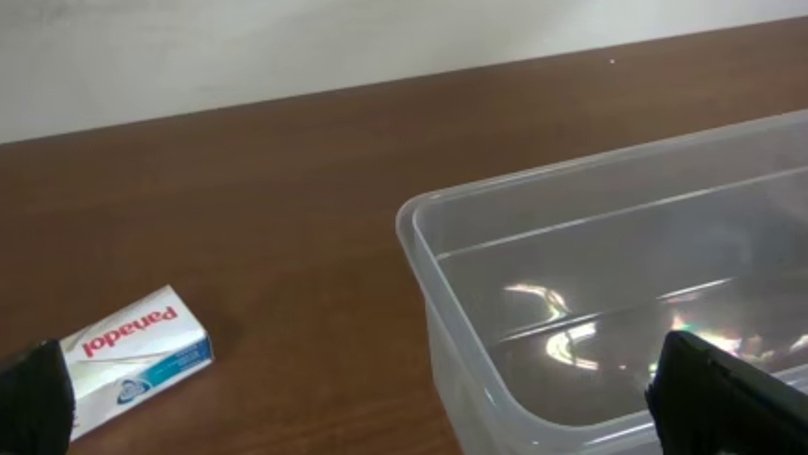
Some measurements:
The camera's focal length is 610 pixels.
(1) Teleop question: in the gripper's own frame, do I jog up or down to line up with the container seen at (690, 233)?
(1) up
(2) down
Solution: (2) down
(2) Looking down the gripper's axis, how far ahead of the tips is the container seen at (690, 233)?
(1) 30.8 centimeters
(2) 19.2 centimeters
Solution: (2) 19.2 centimeters
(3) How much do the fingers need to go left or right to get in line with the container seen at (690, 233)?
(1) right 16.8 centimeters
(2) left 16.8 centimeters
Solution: (1) right 16.8 centimeters
